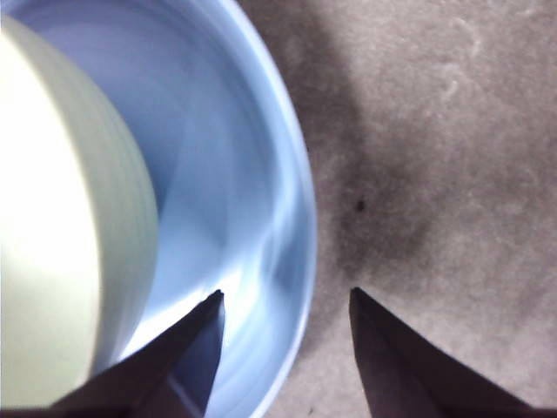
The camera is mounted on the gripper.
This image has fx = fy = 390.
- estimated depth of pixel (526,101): 0.112 meters
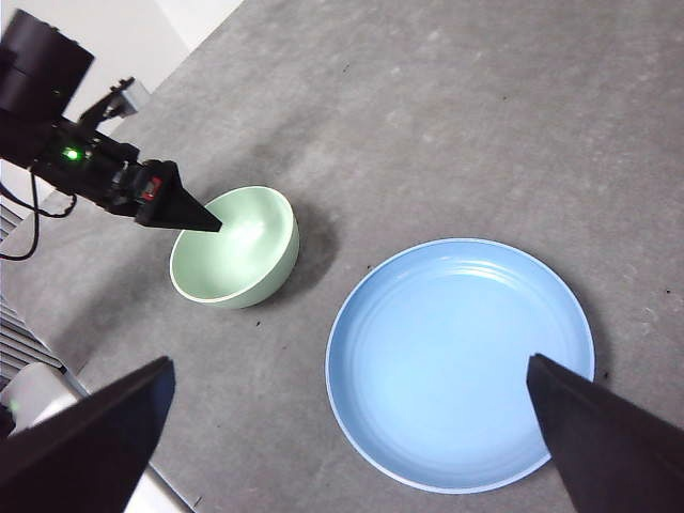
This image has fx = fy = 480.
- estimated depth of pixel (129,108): 0.410 meters
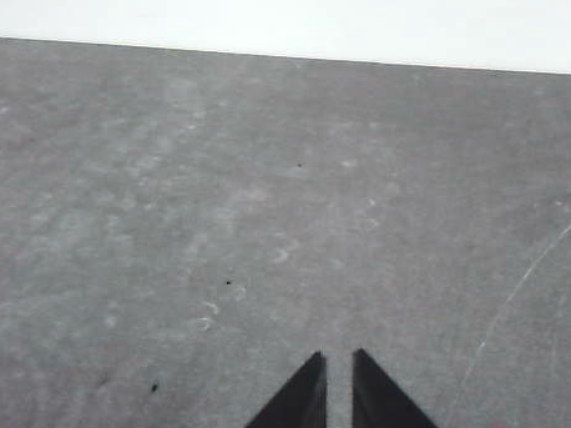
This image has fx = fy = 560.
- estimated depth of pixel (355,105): 0.581 meters
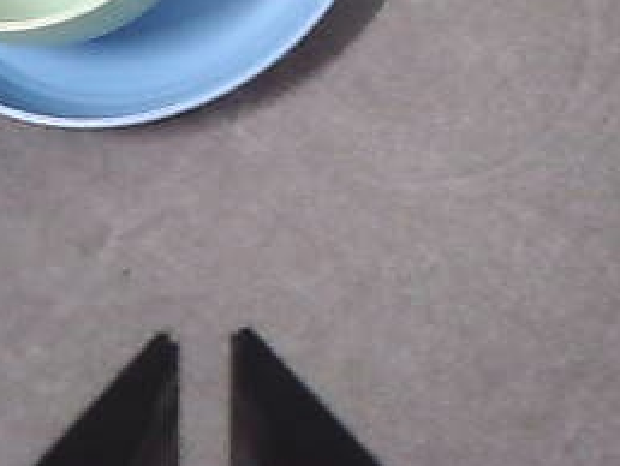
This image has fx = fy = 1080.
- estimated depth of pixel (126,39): 0.395 meters
